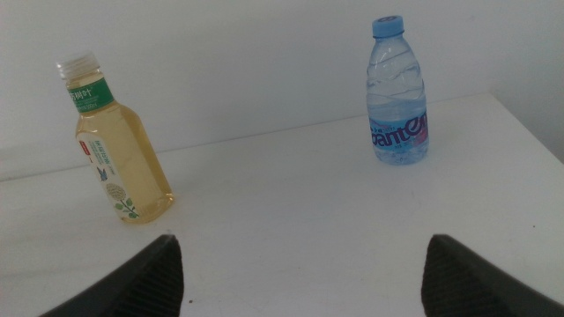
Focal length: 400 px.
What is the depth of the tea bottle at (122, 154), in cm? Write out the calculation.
Physical size ~ 20.0 cm
Edges: (70, 59), (156, 217)
Size in pixels = sqrt((156 - 70)**2 + (217 - 59)**2) = 180 px
Depth = focal length * physical size / size in pixels = 400 * 20.0 / 180 = 44.4 cm
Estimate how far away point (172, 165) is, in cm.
61.6
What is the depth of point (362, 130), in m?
0.571
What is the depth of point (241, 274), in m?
0.365
